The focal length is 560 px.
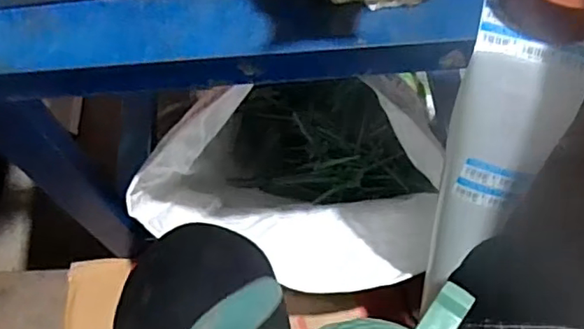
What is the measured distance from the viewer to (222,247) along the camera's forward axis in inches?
18.23

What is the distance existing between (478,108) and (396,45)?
101 mm

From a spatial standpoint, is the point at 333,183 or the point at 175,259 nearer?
the point at 175,259

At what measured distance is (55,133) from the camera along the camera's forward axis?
619mm

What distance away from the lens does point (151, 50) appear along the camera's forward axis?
0.50 m

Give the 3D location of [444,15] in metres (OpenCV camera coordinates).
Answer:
(0.138, -0.133, 0.496)

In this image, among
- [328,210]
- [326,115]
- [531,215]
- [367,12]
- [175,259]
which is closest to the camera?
[175,259]

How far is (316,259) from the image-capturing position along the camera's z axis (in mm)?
776

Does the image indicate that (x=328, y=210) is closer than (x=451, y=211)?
No

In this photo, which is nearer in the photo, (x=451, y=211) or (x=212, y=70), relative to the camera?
(x=212, y=70)

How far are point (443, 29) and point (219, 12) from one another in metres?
0.20

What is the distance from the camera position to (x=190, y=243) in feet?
1.49

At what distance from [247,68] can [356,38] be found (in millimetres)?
100

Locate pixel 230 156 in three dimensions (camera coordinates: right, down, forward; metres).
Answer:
(-0.121, -0.015, 1.148)

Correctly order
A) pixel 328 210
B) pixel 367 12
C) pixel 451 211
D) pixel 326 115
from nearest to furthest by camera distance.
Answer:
pixel 367 12, pixel 451 211, pixel 328 210, pixel 326 115

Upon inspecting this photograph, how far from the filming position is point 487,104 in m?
0.51

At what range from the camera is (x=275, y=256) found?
0.78 metres

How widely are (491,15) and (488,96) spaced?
0.07m

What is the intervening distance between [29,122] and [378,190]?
541 millimetres

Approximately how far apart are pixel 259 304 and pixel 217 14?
324 millimetres

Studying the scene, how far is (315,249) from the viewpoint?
0.80 metres

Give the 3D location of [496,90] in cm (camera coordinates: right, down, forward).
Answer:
(18.8, -6.7, 49.8)

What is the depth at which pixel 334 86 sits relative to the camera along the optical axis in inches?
42.79
